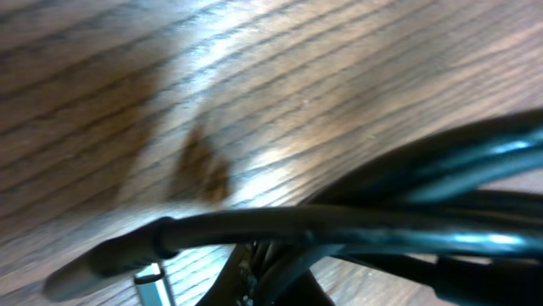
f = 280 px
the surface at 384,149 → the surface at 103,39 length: 5.1 inches
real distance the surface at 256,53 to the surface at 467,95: 5.6 inches
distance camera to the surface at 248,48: 3.7 inches
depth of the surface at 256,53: 3.8 inches
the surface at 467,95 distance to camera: 6.5 inches
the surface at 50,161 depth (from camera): 3.0 inches
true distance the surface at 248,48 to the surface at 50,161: 2.7 inches
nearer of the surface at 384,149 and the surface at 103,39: the surface at 103,39
